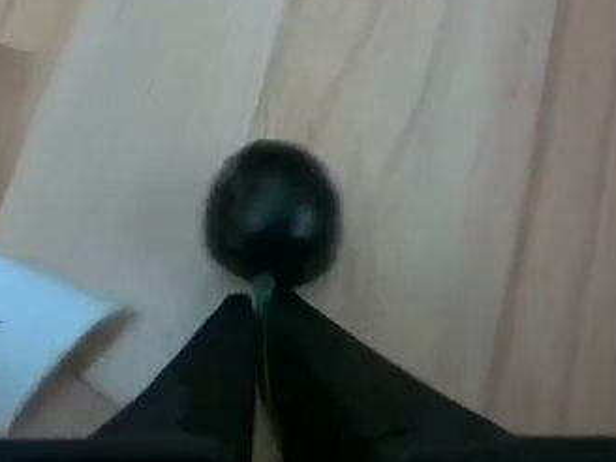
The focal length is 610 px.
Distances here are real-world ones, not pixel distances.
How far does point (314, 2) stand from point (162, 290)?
0.068 metres

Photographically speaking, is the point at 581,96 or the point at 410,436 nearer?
the point at 410,436

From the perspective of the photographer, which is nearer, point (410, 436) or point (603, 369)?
point (410, 436)

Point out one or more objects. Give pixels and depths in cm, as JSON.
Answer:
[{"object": "dark berry", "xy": [273, 211], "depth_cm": 10.5}]

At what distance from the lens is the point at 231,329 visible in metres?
0.088

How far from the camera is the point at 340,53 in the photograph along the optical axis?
0.127m

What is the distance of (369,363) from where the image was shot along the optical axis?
0.258 ft

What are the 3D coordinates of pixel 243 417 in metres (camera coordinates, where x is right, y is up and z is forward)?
(-0.007, -0.020, 0.065)

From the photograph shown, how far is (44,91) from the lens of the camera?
12.0 cm

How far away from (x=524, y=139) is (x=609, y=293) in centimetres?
3.2

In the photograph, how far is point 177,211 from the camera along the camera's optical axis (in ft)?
0.382

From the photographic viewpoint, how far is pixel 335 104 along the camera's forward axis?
0.124 m

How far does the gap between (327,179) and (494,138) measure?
3.5 centimetres

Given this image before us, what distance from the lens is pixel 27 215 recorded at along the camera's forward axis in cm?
11.4

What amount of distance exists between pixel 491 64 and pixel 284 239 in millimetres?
58

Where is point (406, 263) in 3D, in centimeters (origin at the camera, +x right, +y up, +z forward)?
(1.8, -0.6, 11.8)

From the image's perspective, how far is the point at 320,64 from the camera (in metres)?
0.126
